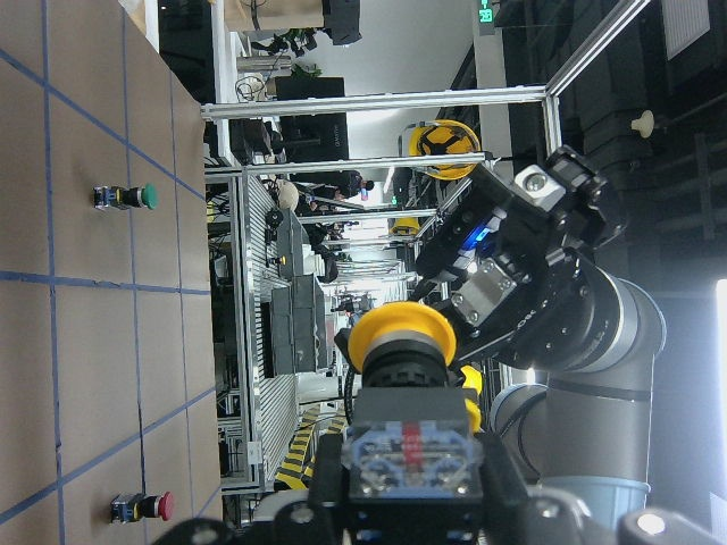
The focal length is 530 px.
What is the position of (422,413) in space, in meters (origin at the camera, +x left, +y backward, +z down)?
(-0.015, -0.146, 0.040)

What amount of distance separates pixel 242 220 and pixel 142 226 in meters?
0.807

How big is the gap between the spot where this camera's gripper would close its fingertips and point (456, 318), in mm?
105

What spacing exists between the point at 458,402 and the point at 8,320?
0.563 metres

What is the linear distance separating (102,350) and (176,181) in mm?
481

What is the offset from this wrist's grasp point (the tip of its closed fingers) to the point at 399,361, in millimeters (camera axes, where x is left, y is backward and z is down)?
(1, -25, -27)

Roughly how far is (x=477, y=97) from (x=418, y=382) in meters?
1.347

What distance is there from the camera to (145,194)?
0.761 metres

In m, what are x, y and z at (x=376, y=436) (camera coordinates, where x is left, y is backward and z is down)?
(-0.002, -0.138, 0.043)

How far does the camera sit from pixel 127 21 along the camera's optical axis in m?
0.901

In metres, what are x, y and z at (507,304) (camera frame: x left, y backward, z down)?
(-0.067, -0.254, 0.016)

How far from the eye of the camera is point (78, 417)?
2.204ft

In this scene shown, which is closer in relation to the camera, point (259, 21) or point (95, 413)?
point (95, 413)

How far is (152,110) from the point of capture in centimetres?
100.1

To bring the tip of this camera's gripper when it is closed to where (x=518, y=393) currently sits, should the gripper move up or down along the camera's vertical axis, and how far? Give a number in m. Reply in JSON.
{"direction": "down", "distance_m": 0.047}

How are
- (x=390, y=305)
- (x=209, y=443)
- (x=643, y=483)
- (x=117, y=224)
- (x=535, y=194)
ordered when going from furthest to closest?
1. (x=209, y=443)
2. (x=117, y=224)
3. (x=643, y=483)
4. (x=535, y=194)
5. (x=390, y=305)

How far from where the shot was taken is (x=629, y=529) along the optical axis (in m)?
0.104

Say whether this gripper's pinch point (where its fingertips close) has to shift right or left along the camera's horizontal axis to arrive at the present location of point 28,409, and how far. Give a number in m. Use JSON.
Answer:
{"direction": "left", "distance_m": 0.381}

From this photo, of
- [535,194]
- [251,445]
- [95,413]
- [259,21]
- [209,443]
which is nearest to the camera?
[535,194]

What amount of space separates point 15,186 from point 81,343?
22.0cm

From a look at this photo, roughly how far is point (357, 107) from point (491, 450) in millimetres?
1296

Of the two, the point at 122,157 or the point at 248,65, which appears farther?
the point at 248,65

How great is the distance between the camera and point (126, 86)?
2.899ft

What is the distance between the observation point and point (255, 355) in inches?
65.70

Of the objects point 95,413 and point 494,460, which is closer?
point 494,460

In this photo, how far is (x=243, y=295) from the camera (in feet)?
5.508

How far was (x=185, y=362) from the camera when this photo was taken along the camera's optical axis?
1.106 m
